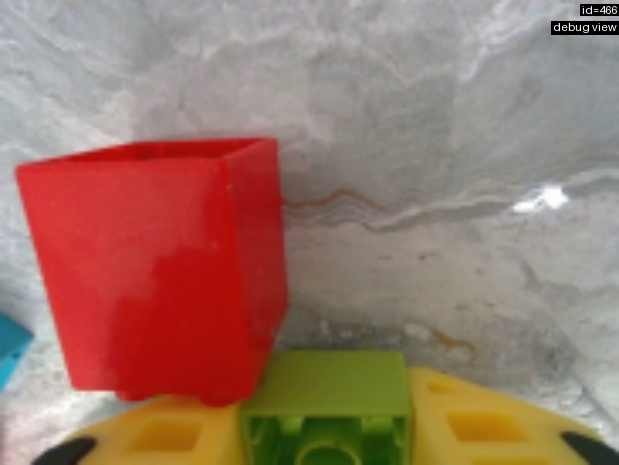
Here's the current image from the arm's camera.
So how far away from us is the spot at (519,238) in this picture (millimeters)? about 84 mm
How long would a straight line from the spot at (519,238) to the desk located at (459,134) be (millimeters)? about 25 mm
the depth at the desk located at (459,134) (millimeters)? about 79 mm
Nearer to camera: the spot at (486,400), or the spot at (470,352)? the spot at (486,400)
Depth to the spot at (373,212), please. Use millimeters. about 87 mm
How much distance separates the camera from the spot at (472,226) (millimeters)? about 84 mm
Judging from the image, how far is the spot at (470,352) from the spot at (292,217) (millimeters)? about 50 mm
